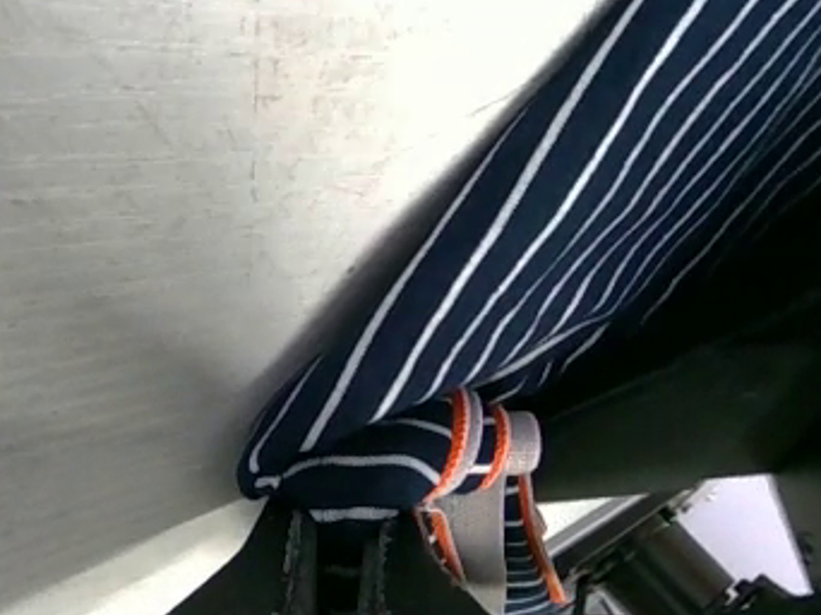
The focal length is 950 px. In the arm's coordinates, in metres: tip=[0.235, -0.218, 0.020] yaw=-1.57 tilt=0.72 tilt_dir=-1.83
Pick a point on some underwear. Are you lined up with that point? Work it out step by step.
Underwear: pixel (709, 157)
Where the gripper would land if lowered vertically: (315, 443)
Offset right in the image ≈ 0.065 m
Offset up in the image ≈ 0.033 m
Image right, in the arm's axes = (cos(yaw), sin(yaw)) = (cos(-1.57), sin(-1.57)) = (0.001, -1.000)
Image up, in the arm's axes = (-sin(yaw), cos(yaw)) = (1.000, 0.001)
Move = offset right × image right + offset up × image up = 0.065 × (0.001, -1.000) + 0.033 × (1.000, 0.001) = (0.033, -0.065) m
Target = tip + move = (0.235, -0.218) + (0.033, -0.065) = (0.268, -0.283) m
Distance to move = √(0.033² + (-0.065)²) = 0.073 m
Lined up (within 0.02 m)? 0.073 ≥ 0.02, so no
